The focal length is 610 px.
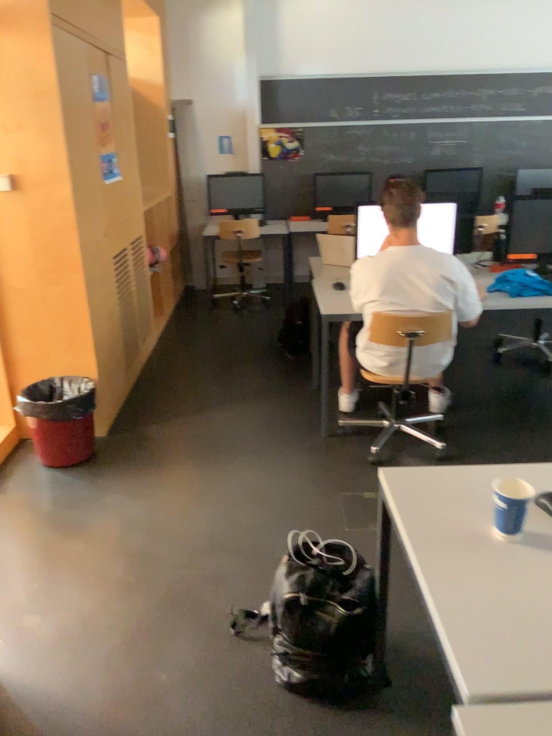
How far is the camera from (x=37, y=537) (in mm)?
2545

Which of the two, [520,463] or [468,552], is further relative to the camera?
[520,463]

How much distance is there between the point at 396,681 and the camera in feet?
5.98

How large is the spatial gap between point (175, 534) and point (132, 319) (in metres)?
2.05

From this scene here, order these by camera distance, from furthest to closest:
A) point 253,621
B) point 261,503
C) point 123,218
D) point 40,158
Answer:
point 123,218 > point 40,158 > point 261,503 > point 253,621

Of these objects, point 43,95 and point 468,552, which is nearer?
point 468,552

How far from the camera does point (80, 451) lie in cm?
310

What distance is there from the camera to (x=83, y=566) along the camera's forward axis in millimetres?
2367

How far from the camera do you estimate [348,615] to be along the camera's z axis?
5.73 ft

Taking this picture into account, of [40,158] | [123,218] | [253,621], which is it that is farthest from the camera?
[123,218]

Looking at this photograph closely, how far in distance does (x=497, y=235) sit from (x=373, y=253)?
3.99 ft

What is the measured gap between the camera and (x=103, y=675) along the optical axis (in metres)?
1.88

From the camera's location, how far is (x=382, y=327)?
2.85 meters

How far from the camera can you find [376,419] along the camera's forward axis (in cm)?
338

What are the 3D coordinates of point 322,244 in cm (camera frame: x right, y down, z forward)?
(31, -76, 404)

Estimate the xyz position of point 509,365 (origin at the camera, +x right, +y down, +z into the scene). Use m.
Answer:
(1.57, 0.04, 4.12)

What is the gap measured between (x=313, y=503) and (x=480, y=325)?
7.14ft

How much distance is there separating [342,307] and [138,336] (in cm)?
190

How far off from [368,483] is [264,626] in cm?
107

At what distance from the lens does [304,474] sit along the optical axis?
2.98 meters

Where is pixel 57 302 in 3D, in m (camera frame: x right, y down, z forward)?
(-1.13, -0.30, 3.20)

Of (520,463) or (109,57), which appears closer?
(520,463)

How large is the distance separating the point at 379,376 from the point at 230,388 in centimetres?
131
